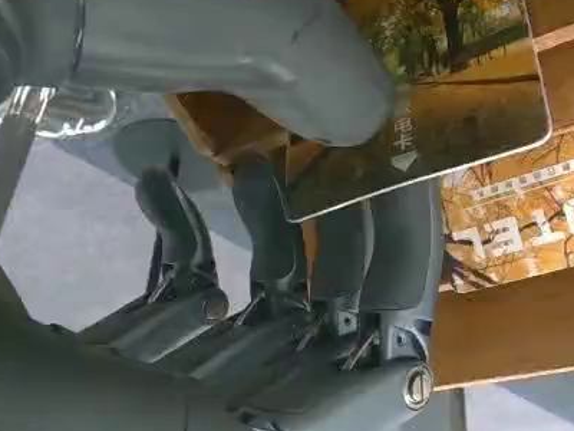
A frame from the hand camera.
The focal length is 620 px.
distance camera to the hotel key card located at (421,55)	0.12 m
real distance the surface at (508,134) to the surface at (487,325)	0.08 m
farther from viewpoint the surface at (241,260) vs the surface at (131,144)	The surface at (241,260)
